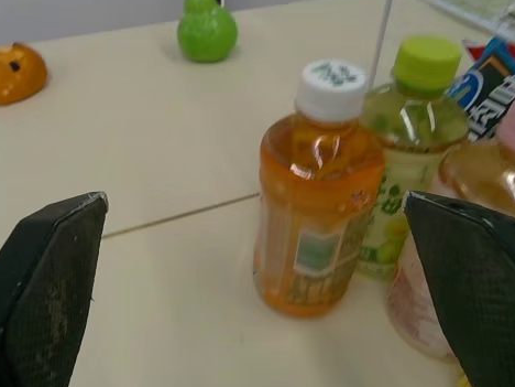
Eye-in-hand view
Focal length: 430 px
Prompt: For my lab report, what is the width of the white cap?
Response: about 1.1 inches

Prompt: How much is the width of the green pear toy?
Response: about 2.6 inches

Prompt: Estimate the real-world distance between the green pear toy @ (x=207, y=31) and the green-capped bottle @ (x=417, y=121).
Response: about 13.1 inches

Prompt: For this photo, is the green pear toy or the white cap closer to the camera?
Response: the white cap

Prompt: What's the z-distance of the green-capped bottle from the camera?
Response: about 8.7 inches

